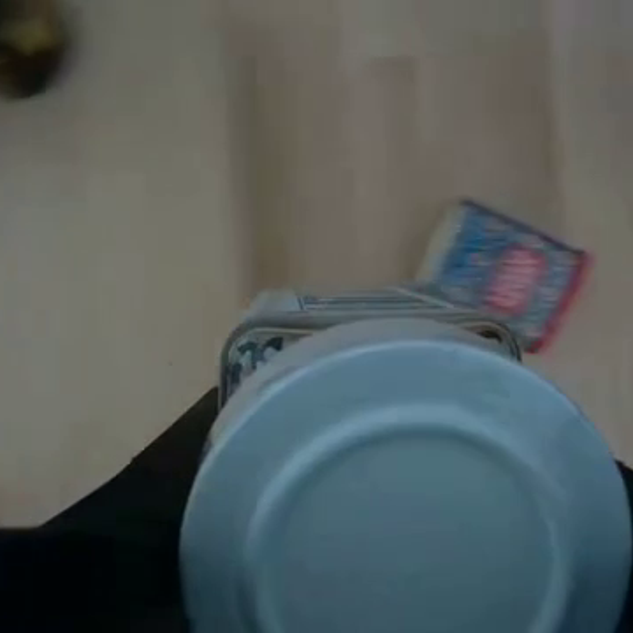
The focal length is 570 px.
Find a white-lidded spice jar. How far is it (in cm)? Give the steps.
Position in the image: (405, 484)
Edge pixels: (197, 471), (619, 471)
Span in pixels = 619 − 197 = 422 px
Actual span ≈ 4.5 cm
Depth = focal length × actual span / span in pixels = 570 × 4.5 / 422 = 6.1 cm
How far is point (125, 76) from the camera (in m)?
0.382
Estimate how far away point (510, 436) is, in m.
0.058
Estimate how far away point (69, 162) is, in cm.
38.9
